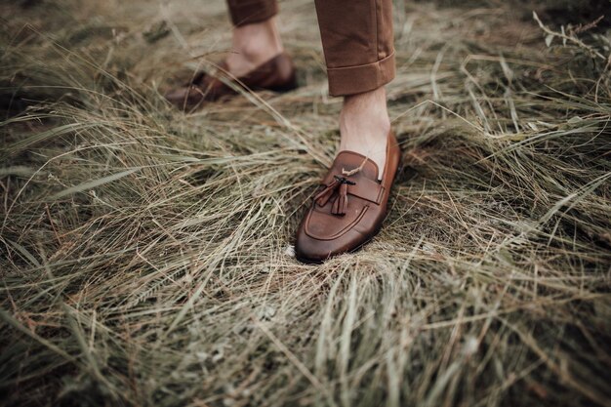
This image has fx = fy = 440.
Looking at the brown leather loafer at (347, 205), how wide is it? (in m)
Around 0.11 m across.
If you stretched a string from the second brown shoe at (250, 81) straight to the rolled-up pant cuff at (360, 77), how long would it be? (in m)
Somewhere around 0.40 m.
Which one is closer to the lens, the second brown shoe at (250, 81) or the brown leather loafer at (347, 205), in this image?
Pretty sure it's the brown leather loafer.
